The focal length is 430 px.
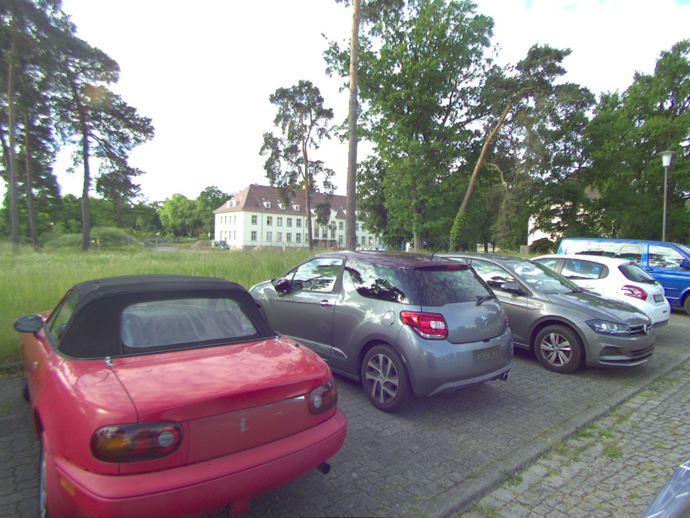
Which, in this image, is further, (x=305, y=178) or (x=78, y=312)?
(x=305, y=178)

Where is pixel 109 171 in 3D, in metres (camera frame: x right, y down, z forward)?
(-23.13, -8.30, 42.28)

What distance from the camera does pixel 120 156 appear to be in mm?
42112

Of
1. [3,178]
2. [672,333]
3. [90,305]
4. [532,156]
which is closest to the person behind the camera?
[90,305]

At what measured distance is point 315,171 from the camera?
2185 inches

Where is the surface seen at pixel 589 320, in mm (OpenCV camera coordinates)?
(3069, 748, 5345)

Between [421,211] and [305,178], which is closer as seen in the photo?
[421,211]

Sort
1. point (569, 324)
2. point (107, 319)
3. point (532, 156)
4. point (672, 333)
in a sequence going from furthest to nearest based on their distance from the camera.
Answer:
1. point (532, 156)
2. point (672, 333)
3. point (569, 324)
4. point (107, 319)

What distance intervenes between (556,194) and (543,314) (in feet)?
160

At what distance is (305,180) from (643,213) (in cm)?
3772

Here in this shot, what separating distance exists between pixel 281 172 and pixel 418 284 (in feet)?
171

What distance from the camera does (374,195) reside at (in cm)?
7212

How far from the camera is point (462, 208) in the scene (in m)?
41.4

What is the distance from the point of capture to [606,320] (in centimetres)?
526

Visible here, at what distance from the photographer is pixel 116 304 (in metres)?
2.73

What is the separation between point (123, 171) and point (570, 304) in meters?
44.4

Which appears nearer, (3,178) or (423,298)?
(423,298)

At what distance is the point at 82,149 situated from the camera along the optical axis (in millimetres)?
37315

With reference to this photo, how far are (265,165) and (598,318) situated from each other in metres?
49.8

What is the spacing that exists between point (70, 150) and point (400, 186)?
30277 mm

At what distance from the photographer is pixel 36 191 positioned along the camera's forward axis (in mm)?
44245

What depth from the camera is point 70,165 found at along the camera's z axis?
37369mm

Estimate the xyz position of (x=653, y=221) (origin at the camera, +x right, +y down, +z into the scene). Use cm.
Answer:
(3697, -437, 5083)
